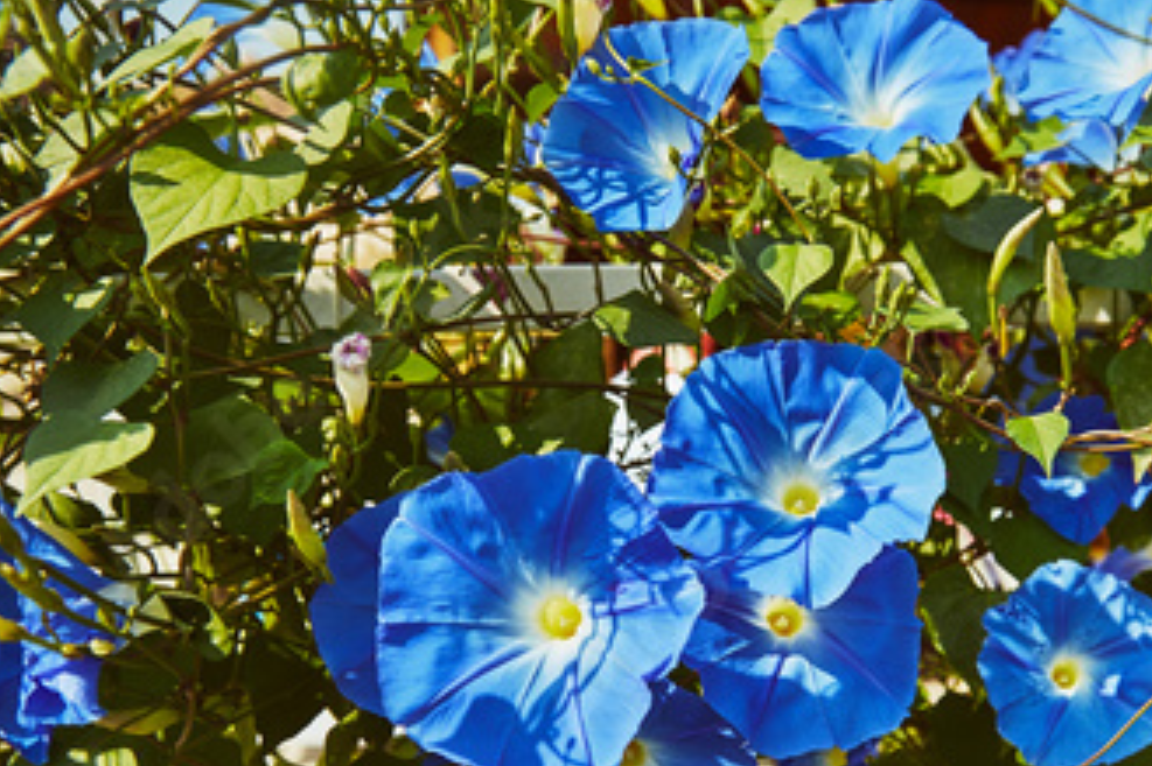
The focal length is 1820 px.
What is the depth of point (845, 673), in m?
0.502
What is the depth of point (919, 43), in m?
0.590
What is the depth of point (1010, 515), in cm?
60.9
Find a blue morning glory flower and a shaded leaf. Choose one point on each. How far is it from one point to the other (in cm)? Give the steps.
Blue morning glory flower: at (526, 617), depth ≈ 49.4 cm
Shaded leaf: at (204, 187), depth ≈ 48.7 cm
Gap in the image plane ≈ 14.4 cm
Depth gap = 49.4 - 48.7 = 0.7 cm
Total distance = sqrt(gap in the image plane^2 + depth gap^2) = sqrt(14.4^2 + 0.7^2) = 14.4 cm
